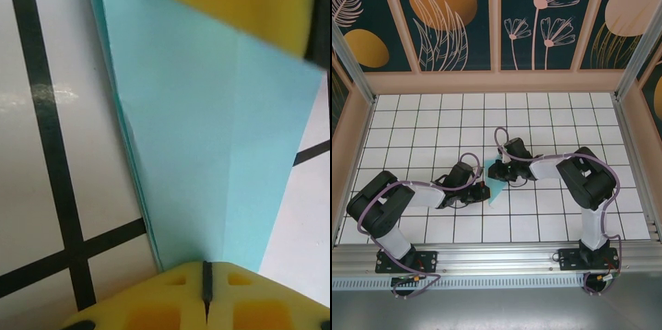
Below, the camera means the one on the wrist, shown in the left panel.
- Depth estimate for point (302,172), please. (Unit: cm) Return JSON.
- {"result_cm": 12.0}
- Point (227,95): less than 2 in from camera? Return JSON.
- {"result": false}
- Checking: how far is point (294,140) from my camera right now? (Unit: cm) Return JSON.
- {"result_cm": 11.5}
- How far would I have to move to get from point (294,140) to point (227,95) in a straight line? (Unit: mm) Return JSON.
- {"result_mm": 35}
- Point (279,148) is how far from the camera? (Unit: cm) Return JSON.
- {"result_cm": 11.1}
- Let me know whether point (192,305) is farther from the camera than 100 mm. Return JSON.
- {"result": false}
